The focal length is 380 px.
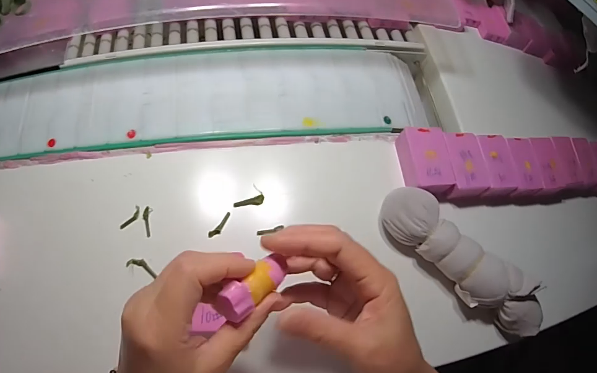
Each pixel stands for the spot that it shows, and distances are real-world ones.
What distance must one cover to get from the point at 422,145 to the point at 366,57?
0.457 ft

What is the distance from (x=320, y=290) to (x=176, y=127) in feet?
0.755

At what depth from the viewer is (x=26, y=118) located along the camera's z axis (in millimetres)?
359

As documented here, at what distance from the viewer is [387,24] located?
48.8 centimetres

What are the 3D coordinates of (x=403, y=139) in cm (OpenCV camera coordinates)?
(11.7, -5.2, 40.7)

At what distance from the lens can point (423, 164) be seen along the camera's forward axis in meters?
0.390

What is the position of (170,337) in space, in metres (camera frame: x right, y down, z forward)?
(-0.064, 0.079, 0.178)

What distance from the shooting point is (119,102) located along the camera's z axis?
0.383 m

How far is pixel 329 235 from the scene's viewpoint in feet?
0.771

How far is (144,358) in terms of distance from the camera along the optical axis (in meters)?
0.180

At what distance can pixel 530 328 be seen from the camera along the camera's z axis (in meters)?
0.340

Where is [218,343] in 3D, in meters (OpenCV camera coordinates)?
(-0.044, 0.093, 0.207)

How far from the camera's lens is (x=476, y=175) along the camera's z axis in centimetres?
39.8

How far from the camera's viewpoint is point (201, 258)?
202mm
